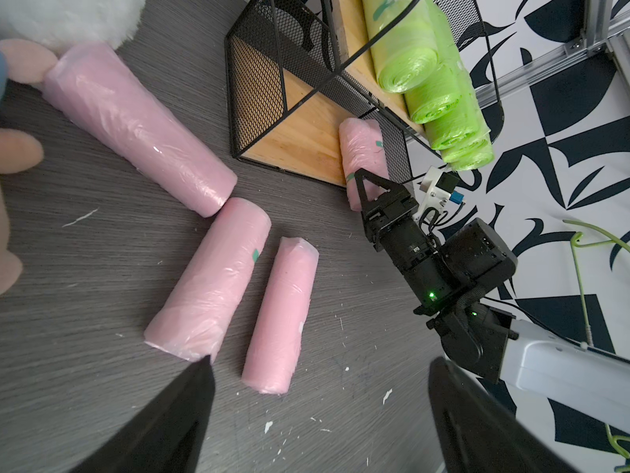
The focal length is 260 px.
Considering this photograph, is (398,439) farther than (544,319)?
No

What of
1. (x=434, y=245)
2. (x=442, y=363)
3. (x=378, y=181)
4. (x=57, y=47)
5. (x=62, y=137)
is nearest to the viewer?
(x=442, y=363)

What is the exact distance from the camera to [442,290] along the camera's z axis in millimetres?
325

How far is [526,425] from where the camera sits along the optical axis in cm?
58.9

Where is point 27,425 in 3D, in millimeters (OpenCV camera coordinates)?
(-169, 104, 160)

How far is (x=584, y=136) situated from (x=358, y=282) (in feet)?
1.93

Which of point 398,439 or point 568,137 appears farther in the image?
point 568,137

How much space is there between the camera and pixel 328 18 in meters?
0.21

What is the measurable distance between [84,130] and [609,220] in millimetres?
835

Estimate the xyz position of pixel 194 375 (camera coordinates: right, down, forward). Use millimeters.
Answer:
(-40, 43, 90)

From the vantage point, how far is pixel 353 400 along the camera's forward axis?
37.6 cm

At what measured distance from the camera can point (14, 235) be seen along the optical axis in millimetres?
168

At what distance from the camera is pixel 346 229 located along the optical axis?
0.44 m

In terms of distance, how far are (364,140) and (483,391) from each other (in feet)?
1.32

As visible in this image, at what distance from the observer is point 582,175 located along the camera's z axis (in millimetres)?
554

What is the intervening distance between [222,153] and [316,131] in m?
0.17

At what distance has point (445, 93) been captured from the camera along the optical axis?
25.5cm
